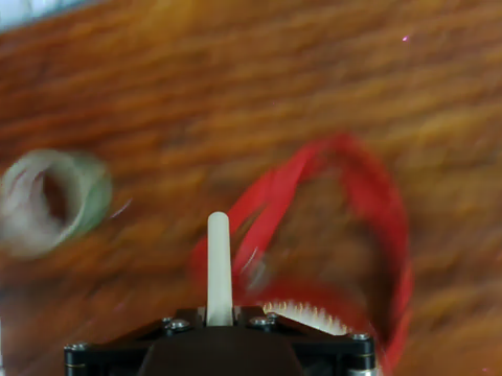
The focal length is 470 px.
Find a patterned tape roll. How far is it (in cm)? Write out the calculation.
Location: (36, 231)
Endpoints: (29, 154), (71, 236)
Apparent span = √((71 - 29)² + (236 - 154)²) = 92 px
True span ≈ 9.5 cm
Depth = focal length · true span / apparent span = 470 · 9.5 / 92 = 48.5 cm
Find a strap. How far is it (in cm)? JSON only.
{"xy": [372, 196], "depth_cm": 45.9}
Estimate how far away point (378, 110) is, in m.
0.453
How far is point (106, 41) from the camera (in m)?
0.478
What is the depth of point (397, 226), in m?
0.459
